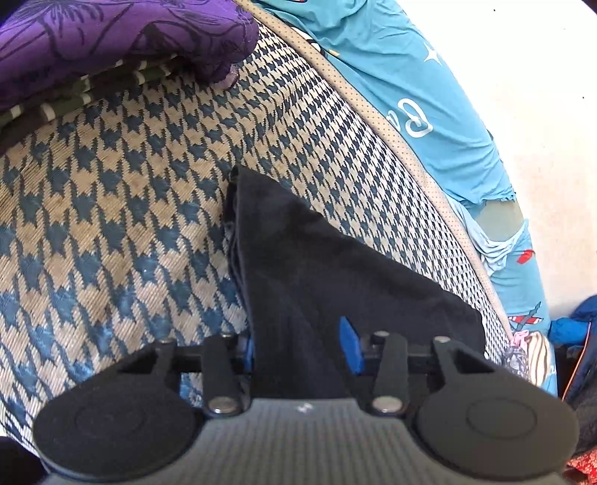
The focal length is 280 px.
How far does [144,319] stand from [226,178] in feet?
0.36

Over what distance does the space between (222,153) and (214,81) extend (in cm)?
8.4

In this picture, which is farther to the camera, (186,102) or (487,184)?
(487,184)

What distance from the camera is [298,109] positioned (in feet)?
0.93

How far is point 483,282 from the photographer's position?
1.903ft

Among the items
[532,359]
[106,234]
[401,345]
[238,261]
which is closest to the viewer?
[401,345]

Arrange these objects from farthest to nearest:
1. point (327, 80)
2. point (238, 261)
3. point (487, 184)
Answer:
point (487, 184) > point (327, 80) > point (238, 261)

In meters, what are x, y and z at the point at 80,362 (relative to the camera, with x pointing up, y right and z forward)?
(-0.048, -0.102, 0.088)

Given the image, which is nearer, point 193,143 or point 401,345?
point 401,345

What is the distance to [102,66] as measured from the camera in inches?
4.01

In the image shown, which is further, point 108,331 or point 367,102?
point 367,102

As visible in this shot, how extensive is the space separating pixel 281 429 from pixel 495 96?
646 mm

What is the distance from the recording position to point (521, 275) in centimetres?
60.0

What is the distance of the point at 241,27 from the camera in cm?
13.7

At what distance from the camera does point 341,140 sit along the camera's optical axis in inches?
12.64

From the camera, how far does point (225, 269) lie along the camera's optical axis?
0.17 meters

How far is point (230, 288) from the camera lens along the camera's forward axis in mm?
162

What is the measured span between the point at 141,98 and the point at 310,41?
1.016 feet

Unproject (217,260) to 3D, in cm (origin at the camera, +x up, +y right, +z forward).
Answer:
(-0.2, -5.2, 16.1)

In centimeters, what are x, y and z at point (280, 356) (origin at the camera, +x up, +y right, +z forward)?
(-6.0, -1.5, 16.1)

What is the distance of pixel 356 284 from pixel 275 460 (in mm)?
199

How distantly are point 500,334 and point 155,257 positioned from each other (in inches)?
32.17

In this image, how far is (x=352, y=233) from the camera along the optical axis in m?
0.28
